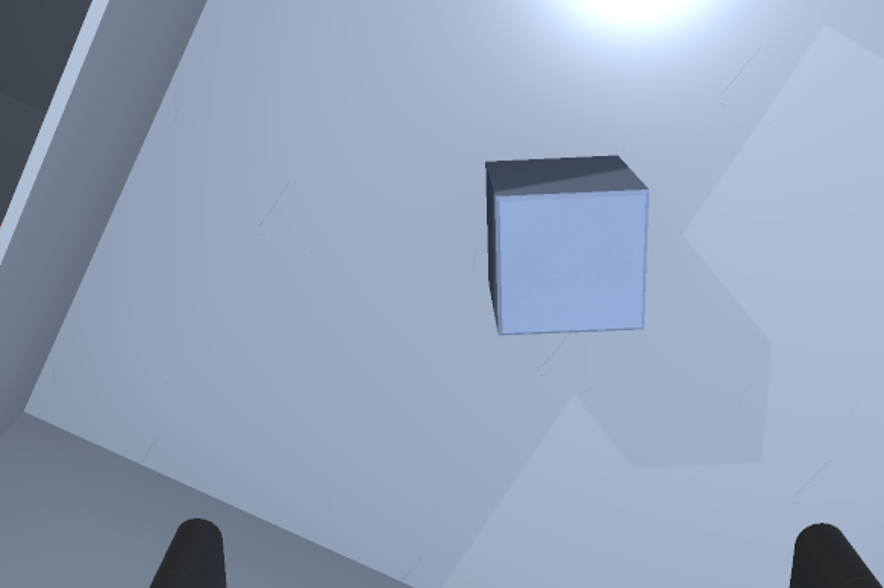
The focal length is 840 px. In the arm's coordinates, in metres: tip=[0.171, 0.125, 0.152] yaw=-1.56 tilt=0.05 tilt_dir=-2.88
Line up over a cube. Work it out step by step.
Cube: at (566, 244)
Spot straight below the gripper: (466, 270)
Gap right in the picture ≈ 0.023 m
Gap up in the picture ≈ 0.022 m
Picture right, in the arm's axes = (cos(yaw), sin(yaw)) = (cos(-1.56), sin(-1.56)) = (0.011, -1.000)
Picture up, in the arm's axes = (-sin(yaw), cos(yaw)) = (1.000, 0.011)
Move = gap right * picture right + gap up * picture up = 0.023 * (0.011, -1.000) + 0.022 * (1.000, 0.011) = (0.022, -0.023) m
New position = tip + move = (0.171, 0.125) + (0.022, -0.023) = (0.193, 0.102) m
Length of the move = sqrt(0.022^2 + (-0.023)^2) = 0.032 m
Lined up to begin with (within 0.02 m)? 0.032 >= 0.02, so no
